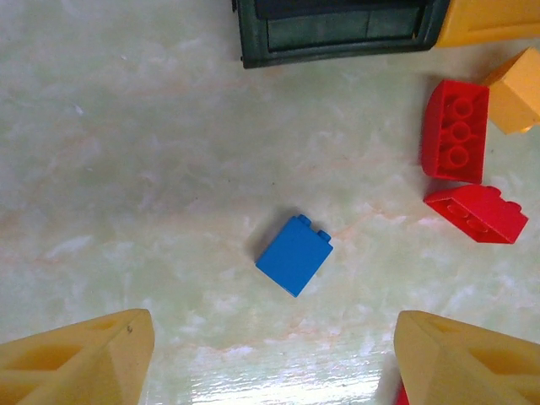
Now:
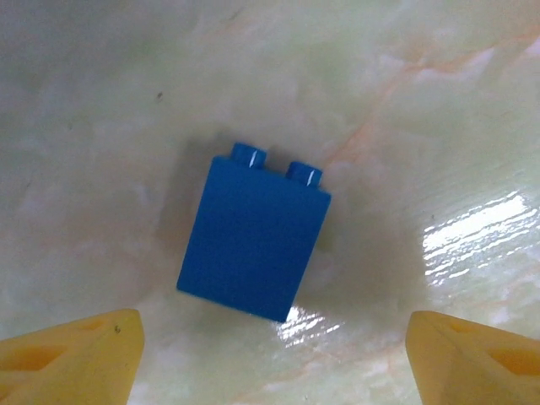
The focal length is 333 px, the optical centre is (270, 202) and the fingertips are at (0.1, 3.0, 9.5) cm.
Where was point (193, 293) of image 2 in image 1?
[263, 269]
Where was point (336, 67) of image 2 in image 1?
[346, 200]
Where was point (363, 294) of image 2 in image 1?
[328, 304]
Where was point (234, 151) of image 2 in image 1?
[299, 216]
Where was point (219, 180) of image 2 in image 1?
[292, 225]
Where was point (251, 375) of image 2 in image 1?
[260, 331]
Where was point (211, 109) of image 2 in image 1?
[292, 198]
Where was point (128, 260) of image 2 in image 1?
[227, 248]
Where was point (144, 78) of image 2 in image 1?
[269, 175]
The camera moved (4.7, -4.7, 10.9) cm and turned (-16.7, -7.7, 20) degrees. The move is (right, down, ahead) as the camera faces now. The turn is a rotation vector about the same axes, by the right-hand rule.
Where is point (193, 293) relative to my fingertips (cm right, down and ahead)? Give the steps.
Match in image 1: (263, 269)
Lens distortion: small
With the camera's turn undone = (263, 269) rotated by (16.7, 7.7, -20) degrees = (314, 163)
Parallax in y = 163 - 293 = -130 px
Pixels from centre = 163 - 202 = -39 px
Depth = (focal length * move down - pixels from centre * move ahead) / parallax = (333 * (-4.7) - (-39) * 10.9) / (-130) = (-1565.1 - (-425.1)) / (-130) = -1140 / (-130) = 8.8 cm
Right of the camera = (x - centre x) * depth / focal length = (193 - 270) * 8.8 / 333 = -2.0 cm
Down from the camera = (y - centre y) * depth / focal length = (293 - 202) * 8.8 / 333 = 2.4 cm
Offset = (right, down, depth) - fingertips = (-2.0, 2.4, 8.8) - (0.1, 3.0, 9.5) = (-2.1, -0.6, -0.7) cm
Would the fingertips close on that exact spot? maybe
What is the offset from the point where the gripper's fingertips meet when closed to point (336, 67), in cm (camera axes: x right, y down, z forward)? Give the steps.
Match in image 1: (346, 200)
Lens distortion: too large to triangulate
Depth by eye ≈ 9.2 cm
Right of the camera = (x - centre x) * depth / focal length = (336 - 270) * 9.2 / 333 = 1.8 cm
Down from the camera = (y - centre y) * depth / focal length = (67 - 202) * 9.2 / 333 = -3.7 cm
Offset = (right, down, depth) - fingertips = (1.8, -3.7, 9.2) - (0.1, 3.0, 9.5) = (1.7, -6.7, -0.3) cm
Would the fingertips close on that exact spot? no
